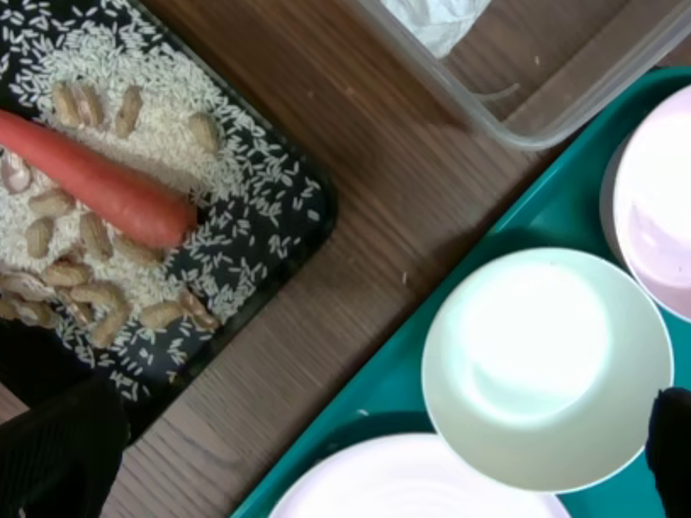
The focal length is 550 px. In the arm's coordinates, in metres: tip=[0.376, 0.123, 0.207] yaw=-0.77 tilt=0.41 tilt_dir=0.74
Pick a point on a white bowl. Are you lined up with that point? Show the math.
White bowl: at (547, 365)
Where the gripper would land: (378, 255)
Offset right in the image ≈ 0.091 m
Offset up in the image ≈ -0.058 m
Image right, in the arm's axes = (cos(yaw), sin(yaw)) = (cos(-0.77), sin(-0.77)) = (0.718, -0.696)
Image up, in the arm's axes = (-sin(yaw), cos(yaw)) = (0.696, 0.718)
Move = offset right × image right + offset up × image up = 0.091 × (0.718, -0.696) + (-0.058) × (0.696, 0.718) = (0.025, -0.105) m
Target = tip + move = (0.376, 0.123) + (0.025, -0.105) = (0.401, 0.018) m
Length of the move = √(0.025² + (-0.105)²) = 0.108 m
Lined up (within 0.02 m)? 0.108 ≥ 0.02, so no
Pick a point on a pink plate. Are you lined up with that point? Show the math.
Pink plate: at (396, 476)
Where the gripper would land: (378, 255)
Offset right in the image ≈ 0.011 m
Offset up in the image ≈ -0.123 m
Image right, in the arm's axes = (cos(yaw), sin(yaw)) = (cos(-0.77), sin(-0.77)) = (0.718, -0.696)
Image up, in the arm's axes = (-sin(yaw), cos(yaw)) = (0.696, 0.718)
Move = offset right × image right + offset up × image up = 0.011 × (0.718, -0.696) + (-0.123) × (0.696, 0.718) = (-0.078, -0.096) m
Target = tip + move = (0.376, 0.123) + (-0.078, -0.096) = (0.298, 0.027) m
Length of the move = √((-0.078)² + (-0.096)²) = 0.124 m
Lined up (within 0.02 m)? 0.124 ≥ 0.02, so no
